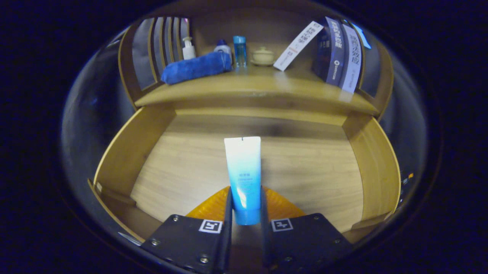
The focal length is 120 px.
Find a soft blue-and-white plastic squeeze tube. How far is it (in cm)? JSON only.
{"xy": [243, 173], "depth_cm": 12.1}
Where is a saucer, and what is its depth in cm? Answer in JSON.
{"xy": [263, 64], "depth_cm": 31.7}
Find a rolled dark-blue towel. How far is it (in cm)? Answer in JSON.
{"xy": [196, 67], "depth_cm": 21.2}
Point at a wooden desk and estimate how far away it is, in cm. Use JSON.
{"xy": [259, 89], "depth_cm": 16.3}
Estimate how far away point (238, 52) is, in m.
0.306
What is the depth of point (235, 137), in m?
0.268
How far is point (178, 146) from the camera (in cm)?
25.6
